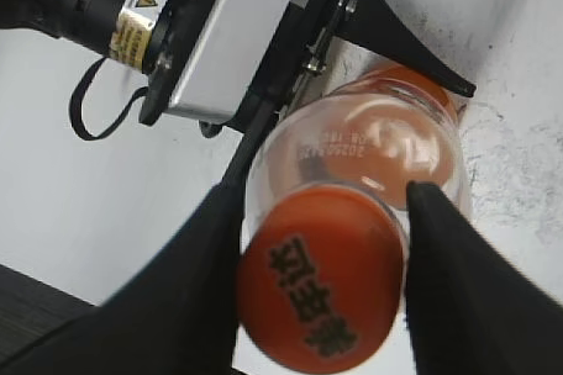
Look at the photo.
tool tip to the orange cap near (320, 274) ... 0.7 inches
